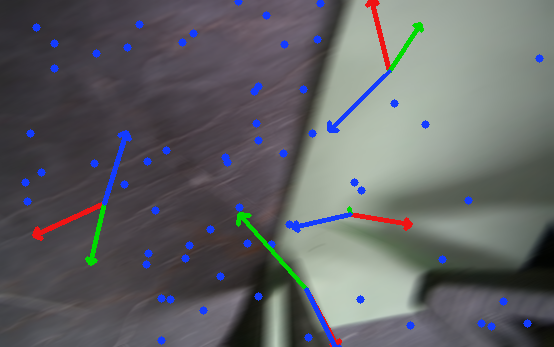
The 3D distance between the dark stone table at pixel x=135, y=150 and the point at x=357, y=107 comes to 0.087 m.
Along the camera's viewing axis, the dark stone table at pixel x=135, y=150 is 0.072 m out.
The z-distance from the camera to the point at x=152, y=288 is 0.087 m.
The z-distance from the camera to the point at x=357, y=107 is 0.077 m.
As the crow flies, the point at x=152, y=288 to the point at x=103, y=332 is 0.030 m.
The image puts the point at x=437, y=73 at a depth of 0.071 m.
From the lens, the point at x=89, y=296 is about 0.082 m away.
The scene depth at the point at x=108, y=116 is 0.068 m.
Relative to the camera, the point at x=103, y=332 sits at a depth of 0.087 m.
